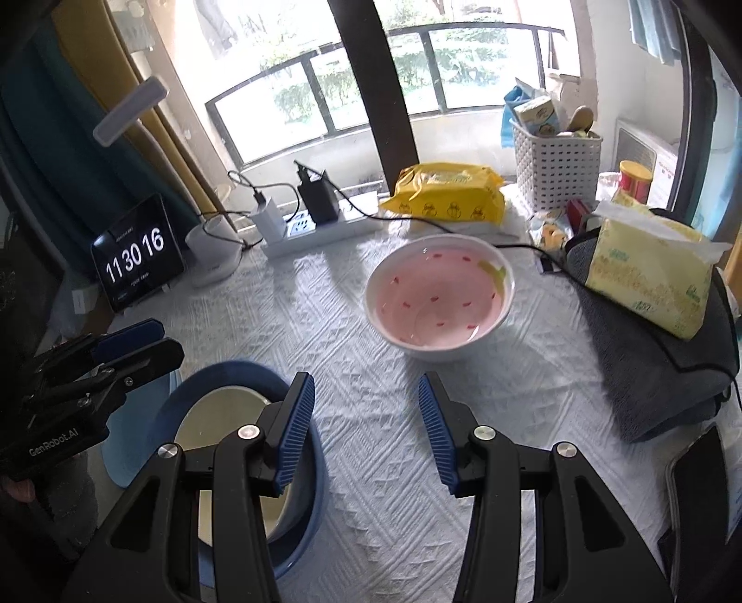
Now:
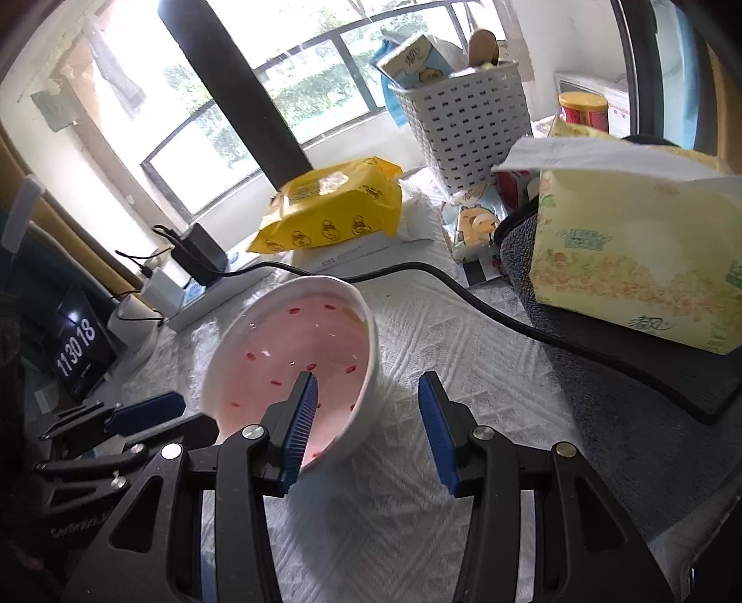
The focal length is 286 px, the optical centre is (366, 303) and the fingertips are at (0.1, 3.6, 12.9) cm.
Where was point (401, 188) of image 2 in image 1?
[503, 195]
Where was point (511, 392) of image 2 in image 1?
[564, 335]
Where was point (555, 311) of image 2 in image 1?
[594, 293]
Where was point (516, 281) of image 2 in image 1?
[575, 272]
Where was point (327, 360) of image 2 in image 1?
[450, 296]
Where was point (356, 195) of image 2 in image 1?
[481, 193]
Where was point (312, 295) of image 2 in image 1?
[456, 248]
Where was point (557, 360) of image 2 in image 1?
[591, 321]
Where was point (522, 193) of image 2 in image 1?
[583, 224]
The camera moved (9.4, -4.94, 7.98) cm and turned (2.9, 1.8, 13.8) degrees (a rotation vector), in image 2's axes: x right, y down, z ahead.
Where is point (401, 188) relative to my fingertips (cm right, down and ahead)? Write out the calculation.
Same point in image 1: (503, 195)
Lens distortion: too large to triangulate
Depth ≈ 24.5 cm
Right of the camera ≈ 3.1 cm
Down from the camera ≈ -10.5 cm
Offset = (right, down, depth) - fingertips = (3.1, -10.5, 24.5) - (0.1, 3.6, 12.9) = (3.0, -14.1, 11.6) cm
Between the fingers? no
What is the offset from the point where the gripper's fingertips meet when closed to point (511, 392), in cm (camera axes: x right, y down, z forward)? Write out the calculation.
Same point in image 1: (564, 335)
Lens distortion: too large to triangulate
Depth ≈ 13.1 cm
Right of the camera ≈ 7.6 cm
Down from the camera ≈ 4.6 cm
Offset = (right, down, depth) - fingertips = (7.6, 4.6, 13.1) - (0.1, 3.6, 12.9) = (7.5, 1.0, 0.2) cm
Between the fingers? no
